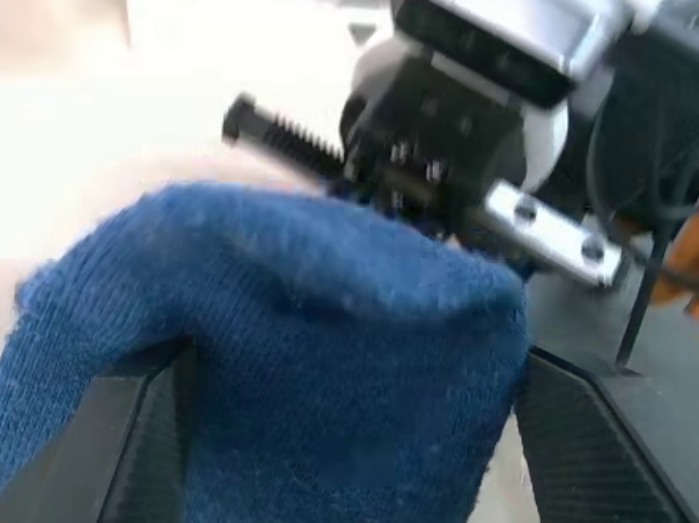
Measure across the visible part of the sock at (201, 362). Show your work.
Physical span ≈ 8.1 cm
Opposite edges: (17, 292), (483, 471)
Span in the image = sqrt((483 - 17)^2 + (471 - 292)^2) = 499 px
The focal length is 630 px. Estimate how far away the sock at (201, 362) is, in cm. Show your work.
Distance from the camera = focal length * physical span / span in the image = 630 * 8.1 / 499 = 10.2 cm
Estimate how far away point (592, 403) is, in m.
0.076
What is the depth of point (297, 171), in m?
0.197
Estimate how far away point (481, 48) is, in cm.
14.1
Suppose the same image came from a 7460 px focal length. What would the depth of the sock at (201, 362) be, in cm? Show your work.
Distance from the camera = focal length * physical span / span in the image = 7460 * 8.1 / 499 = 121.1 cm
